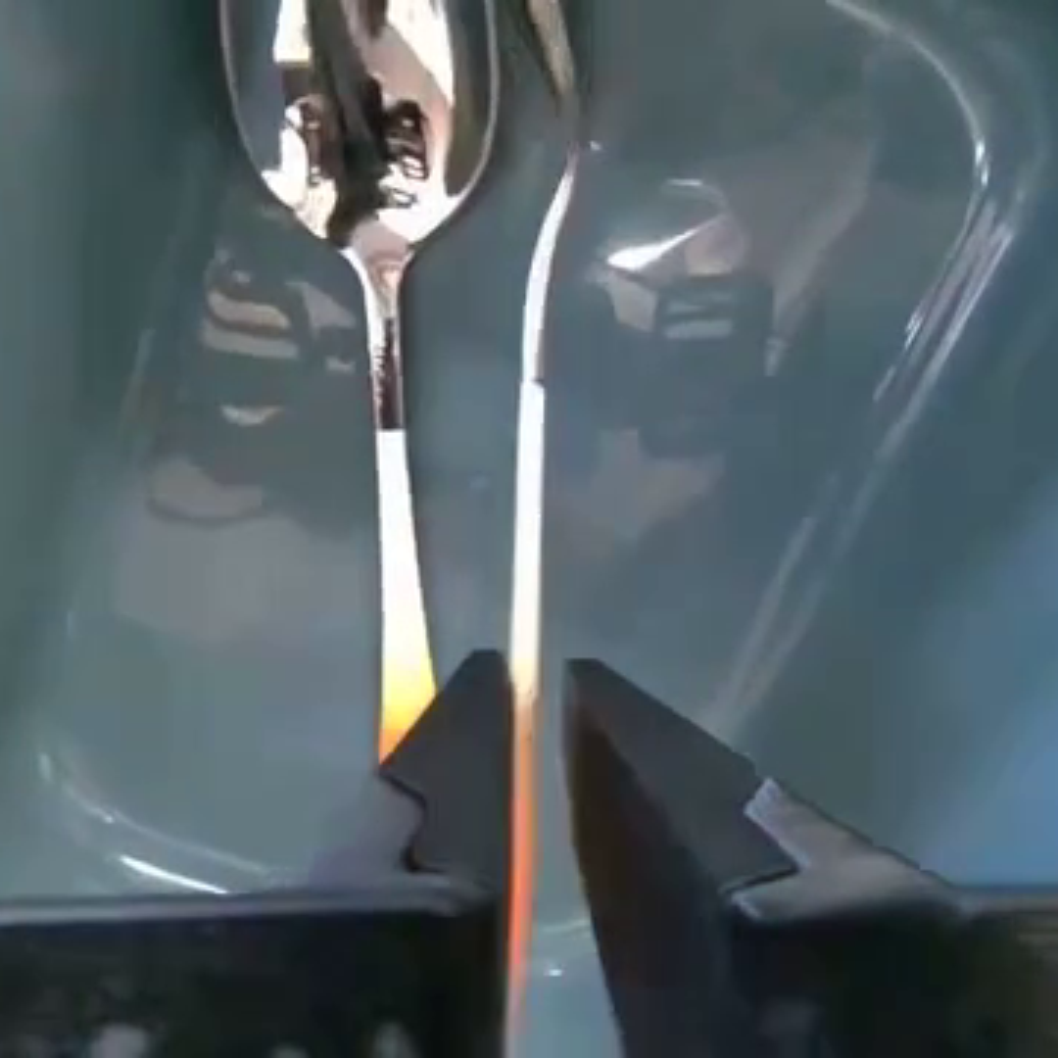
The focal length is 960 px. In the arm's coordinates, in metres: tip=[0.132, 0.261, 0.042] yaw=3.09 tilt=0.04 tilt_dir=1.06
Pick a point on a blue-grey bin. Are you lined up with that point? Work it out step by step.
Blue-grey bin: pixel (39, 442)
Where the gripper would land: (538, 528)
Gap right in the image: about -0.070 m
Gap up in the image: about 0.020 m
Image right, in the arm's axes = (cos(yaw), sin(yaw)) = (cos(3.09), sin(3.09)) = (-0.999, 0.052)
Image up, in the arm's axes = (-sin(yaw), cos(yaw)) = (-0.052, -0.999)
Move = gap right * image right + gap up * image up = -0.070 * (-0.999, 0.052) + 0.020 * (-0.052, -0.999) = (0.069, -0.024) m
New position = tip + move = (0.132, 0.261) + (0.069, -0.024) = (0.201, 0.237) m
Distance to move = sqrt(0.069^2 + (-0.024)^2) = 0.073 m
Lined up (within 0.02 m)? 0.073 >= 0.02, so no
